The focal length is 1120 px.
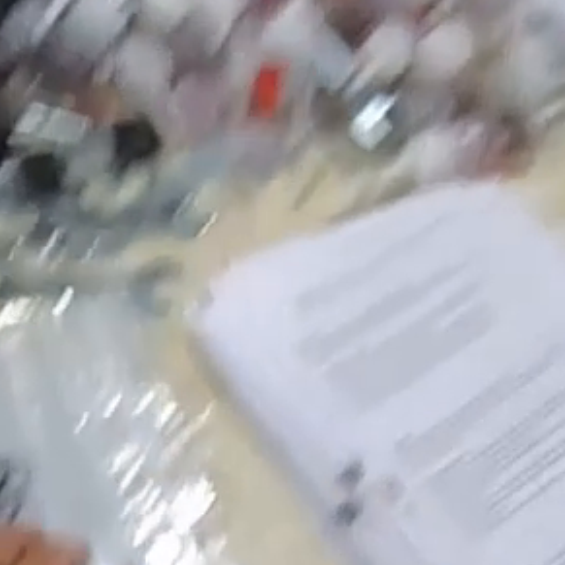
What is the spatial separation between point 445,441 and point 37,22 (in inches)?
11.47

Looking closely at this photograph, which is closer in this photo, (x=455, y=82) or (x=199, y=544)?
(x=199, y=544)

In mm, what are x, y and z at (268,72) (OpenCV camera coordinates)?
(-7, -99, 557)

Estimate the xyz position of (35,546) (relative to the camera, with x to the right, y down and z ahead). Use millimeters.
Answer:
(-90, 95, 395)

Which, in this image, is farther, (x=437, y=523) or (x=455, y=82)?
(x=455, y=82)

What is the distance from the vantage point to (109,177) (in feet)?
1.86

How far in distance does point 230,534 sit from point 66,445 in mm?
82

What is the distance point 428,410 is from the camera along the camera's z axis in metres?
0.48

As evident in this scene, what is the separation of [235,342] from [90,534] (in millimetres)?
110

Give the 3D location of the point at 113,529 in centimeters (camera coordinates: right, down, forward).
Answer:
(-7.1, 10.3, 45.9)

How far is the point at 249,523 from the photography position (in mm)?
460

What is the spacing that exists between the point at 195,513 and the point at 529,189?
0.795ft

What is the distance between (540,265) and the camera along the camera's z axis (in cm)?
52.1

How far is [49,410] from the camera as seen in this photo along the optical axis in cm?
49.0

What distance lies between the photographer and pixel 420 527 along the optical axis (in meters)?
0.45

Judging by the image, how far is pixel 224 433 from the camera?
0.48 metres

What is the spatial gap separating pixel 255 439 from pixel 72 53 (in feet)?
0.74

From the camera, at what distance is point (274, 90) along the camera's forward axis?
55.7 cm

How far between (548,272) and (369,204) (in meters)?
0.09

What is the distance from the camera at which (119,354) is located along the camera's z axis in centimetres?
50.6
